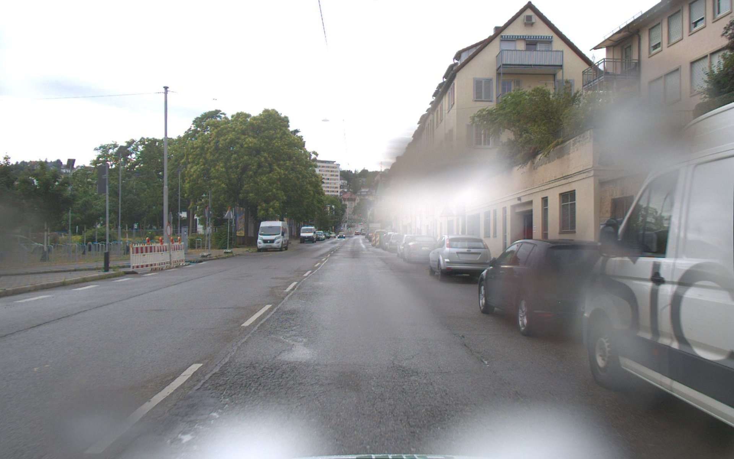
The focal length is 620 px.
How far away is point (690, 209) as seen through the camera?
4953mm

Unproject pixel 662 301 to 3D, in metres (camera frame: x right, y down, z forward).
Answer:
(2.46, 0.62, 5.26)

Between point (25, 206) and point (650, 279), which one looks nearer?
point (650, 279)

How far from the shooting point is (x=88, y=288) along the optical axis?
55.9 feet

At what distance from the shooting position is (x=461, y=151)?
151 feet

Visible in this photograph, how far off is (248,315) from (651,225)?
23.9ft

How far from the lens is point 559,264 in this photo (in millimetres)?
9053

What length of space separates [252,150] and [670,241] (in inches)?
2061

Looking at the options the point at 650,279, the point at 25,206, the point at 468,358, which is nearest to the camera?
the point at 650,279

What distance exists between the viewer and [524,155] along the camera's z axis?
87.6ft

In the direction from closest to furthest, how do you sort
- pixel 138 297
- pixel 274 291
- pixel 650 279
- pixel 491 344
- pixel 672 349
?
1. pixel 672 349
2. pixel 650 279
3. pixel 491 344
4. pixel 138 297
5. pixel 274 291

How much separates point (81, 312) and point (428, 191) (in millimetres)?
51826

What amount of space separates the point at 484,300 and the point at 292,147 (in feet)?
156

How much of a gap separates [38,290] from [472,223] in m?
29.4

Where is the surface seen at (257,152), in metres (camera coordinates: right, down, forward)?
(-11.81, -7.19, 63.25)

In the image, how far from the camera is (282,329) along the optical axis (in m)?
9.75

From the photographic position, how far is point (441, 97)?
175ft

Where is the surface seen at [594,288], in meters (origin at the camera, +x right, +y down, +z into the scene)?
(2.45, 0.66, 6.81)

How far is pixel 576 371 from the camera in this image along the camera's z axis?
23.1ft

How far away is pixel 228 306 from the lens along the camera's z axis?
1274 cm

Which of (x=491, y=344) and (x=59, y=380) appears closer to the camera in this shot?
(x=59, y=380)

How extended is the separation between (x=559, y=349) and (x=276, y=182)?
4950 centimetres

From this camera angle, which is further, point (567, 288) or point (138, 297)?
point (138, 297)
